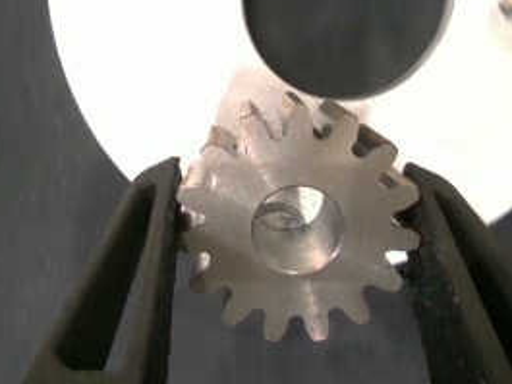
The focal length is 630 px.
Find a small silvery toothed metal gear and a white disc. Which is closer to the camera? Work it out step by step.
Small silvery toothed metal gear: at (294, 195), depth ~ 11.6 cm
White disc: at (487, 114), depth ~ 15.0 cm
Comparison: 11.6 < 15.0
Closer to the camera: small silvery toothed metal gear
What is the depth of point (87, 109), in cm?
14.7
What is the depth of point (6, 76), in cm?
15.0
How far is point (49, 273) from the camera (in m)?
0.166
